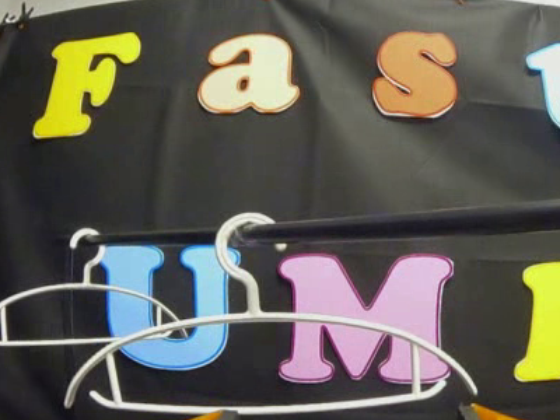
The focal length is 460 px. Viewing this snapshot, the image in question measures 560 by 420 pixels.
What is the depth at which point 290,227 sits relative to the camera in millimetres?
326

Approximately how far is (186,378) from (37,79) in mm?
937

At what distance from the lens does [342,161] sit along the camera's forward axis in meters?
0.917

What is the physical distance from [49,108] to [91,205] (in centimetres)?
32.5

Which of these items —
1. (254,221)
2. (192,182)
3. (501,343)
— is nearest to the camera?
(254,221)

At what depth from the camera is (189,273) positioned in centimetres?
90.4

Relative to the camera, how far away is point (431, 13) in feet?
3.274

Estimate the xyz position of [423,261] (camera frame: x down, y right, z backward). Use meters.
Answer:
(0.114, 0.278, -0.837)

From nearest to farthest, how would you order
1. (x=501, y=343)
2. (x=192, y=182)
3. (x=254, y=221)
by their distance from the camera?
(x=254, y=221) < (x=501, y=343) < (x=192, y=182)

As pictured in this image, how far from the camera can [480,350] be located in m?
0.781

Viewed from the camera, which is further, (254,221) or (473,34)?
(473,34)

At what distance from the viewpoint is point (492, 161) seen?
0.886 meters

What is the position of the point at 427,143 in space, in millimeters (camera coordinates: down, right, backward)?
(-163, 313, -912)

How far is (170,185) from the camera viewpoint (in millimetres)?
952

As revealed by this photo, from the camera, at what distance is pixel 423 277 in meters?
0.830

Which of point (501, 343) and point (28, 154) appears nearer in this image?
point (501, 343)

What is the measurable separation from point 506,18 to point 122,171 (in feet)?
3.479

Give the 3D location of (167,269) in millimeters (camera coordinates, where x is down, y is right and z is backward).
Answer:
(139, -238, -912)

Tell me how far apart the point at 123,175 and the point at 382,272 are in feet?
2.005

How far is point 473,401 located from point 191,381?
0.577 meters

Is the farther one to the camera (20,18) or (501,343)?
(20,18)

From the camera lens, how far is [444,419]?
77.5 cm

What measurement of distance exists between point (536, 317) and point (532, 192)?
1.007 feet
